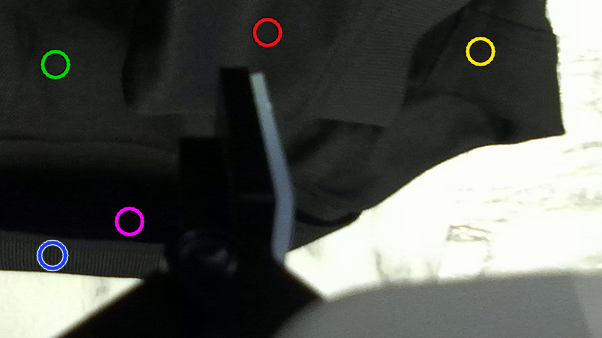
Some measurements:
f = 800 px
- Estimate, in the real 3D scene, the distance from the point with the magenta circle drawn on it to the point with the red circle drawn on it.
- The real-world distance between the point with the magenta circle drawn on it and the point with the red circle drawn on it is approximately 0.088 metres.
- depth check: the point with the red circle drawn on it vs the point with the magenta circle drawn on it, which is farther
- Of the point with the red circle drawn on it and the point with the magenta circle drawn on it, the one sitting further away is the point with the magenta circle drawn on it.
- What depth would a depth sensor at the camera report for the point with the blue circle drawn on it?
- The distance from the camera to the point with the blue circle drawn on it is 0.271 metres.
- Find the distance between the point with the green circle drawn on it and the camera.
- Along the camera's viewing axis, the point with the green circle drawn on it is 0.251 metres out.
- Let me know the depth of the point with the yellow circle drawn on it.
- The distance between the camera and the point with the yellow circle drawn on it comes out to 0.266 metres.
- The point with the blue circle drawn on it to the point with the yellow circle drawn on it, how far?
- distance from the point with the blue circle drawn on it to the point with the yellow circle drawn on it is roughly 0.157 metres
